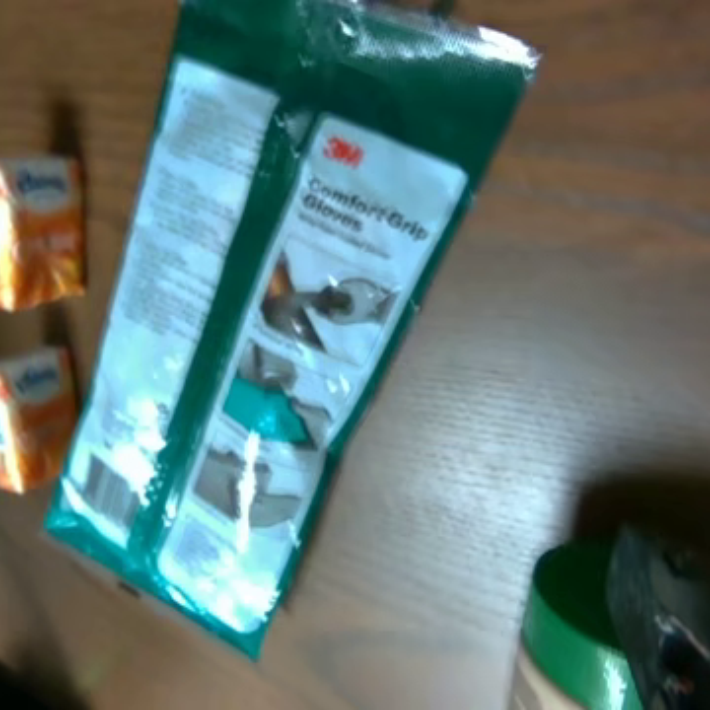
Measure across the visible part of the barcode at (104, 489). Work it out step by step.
Physical size ≈ 3.2 cm
Edges: (87, 477), (134, 512)
Size in the image = √((134 - 87)² + (512 - 477)²) = 59 px
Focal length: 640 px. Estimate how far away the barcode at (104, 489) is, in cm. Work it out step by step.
Distance from the camera = focal length · physical size / size in the image = 640 · 3.2 / 59 = 34.7 cm
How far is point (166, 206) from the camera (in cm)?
28.2
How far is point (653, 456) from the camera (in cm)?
22.5
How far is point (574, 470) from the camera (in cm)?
24.1
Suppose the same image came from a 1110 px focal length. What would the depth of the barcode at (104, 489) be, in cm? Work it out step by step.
Distance from the camera = focal length · physical size / size in the image = 1110 · 3.2 / 59 = 60.2 cm
